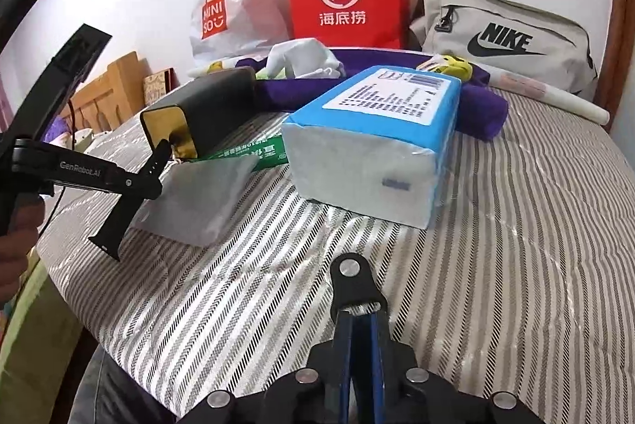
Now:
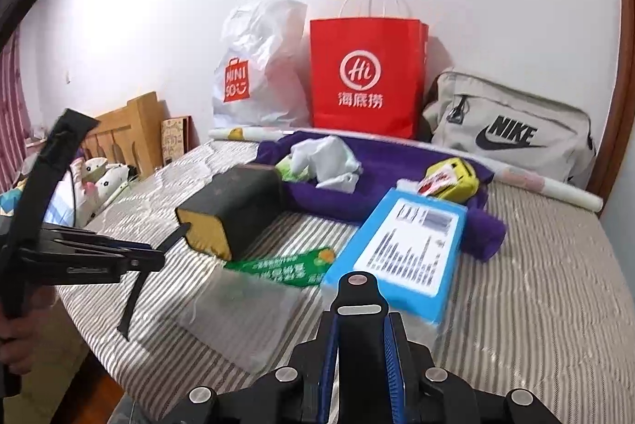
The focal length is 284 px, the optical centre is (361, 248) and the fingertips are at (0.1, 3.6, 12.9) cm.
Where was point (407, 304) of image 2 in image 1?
[390, 132]
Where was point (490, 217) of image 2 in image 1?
[488, 93]
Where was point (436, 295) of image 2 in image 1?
[428, 125]
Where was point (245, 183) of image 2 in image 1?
[215, 80]
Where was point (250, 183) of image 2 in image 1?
[220, 80]
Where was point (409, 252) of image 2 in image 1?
[392, 96]
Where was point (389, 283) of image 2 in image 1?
[367, 113]
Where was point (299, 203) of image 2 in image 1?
[274, 100]
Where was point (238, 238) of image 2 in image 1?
[204, 133]
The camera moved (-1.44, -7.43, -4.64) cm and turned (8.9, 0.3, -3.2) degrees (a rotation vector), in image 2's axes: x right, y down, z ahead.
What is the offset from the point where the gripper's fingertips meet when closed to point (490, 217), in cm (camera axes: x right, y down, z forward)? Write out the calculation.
Same point in image 1: (488, 93)
Lens distortion: too large to triangulate
Depth by eye ≈ 29.4 cm
Right of the camera ≈ 14.4 cm
Down from the camera ≈ -3.5 cm
Offset = (right, down, depth) - fingertips = (14.4, -3.5, 29.4) - (0.1, 3.6, 12.9) = (14.3, -7.1, 16.5) cm
If I closed now, would that point be between the fingertips? no
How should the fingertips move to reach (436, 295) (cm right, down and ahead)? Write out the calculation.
Same point in image 1: (428, 125)
Lens distortion: too large to triangulate
Depth by eye ≈ 19.3 cm
Right of the camera ≈ 5.3 cm
Down from the camera ≈ 3.3 cm
Offset = (right, down, depth) - fingertips = (5.3, 3.3, 19.3) - (0.1, 3.6, 12.9) = (5.2, -0.3, 6.4) cm
If I closed now, would that point be between the fingertips? no
